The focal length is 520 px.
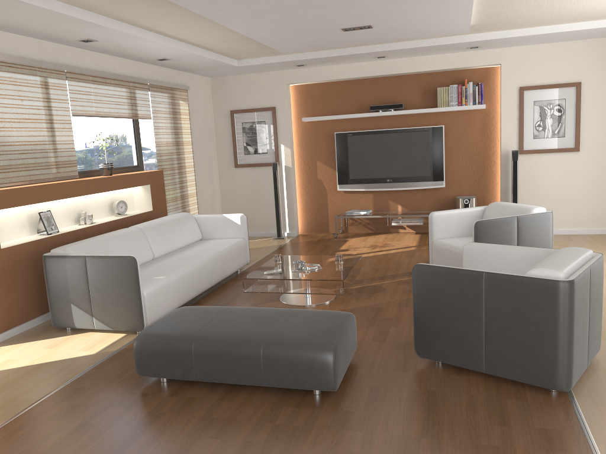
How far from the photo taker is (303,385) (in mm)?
2941

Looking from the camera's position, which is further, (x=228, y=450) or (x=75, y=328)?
(x=75, y=328)

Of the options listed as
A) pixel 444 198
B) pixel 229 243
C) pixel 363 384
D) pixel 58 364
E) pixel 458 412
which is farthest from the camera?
pixel 444 198

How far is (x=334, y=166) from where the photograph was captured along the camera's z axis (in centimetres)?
808

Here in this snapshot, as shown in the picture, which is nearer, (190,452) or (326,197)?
(190,452)

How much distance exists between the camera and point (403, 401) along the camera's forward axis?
289 centimetres

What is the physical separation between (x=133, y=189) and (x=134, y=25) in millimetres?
2155

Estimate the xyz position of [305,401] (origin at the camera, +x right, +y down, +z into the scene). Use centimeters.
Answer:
(2, 98, 296)

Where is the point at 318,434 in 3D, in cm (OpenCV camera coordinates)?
(8, 103, 261)

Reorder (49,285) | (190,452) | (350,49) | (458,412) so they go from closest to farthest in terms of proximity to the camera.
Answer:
(190,452) < (458,412) < (49,285) < (350,49)

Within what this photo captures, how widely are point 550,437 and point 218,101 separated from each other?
22.5ft

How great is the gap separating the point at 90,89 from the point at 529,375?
4.84 m

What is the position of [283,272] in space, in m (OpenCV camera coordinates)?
(-0.18, 0.41, 4.71)

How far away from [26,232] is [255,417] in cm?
320

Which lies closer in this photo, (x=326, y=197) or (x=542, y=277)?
(x=542, y=277)

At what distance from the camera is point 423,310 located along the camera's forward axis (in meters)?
3.25

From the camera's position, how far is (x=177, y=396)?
10.2 feet

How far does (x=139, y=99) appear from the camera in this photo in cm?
628

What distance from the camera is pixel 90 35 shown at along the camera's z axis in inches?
188

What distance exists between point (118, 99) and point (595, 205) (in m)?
6.13

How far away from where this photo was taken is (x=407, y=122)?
767cm

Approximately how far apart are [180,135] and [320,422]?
5.33 metres

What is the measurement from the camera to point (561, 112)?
22.5 feet
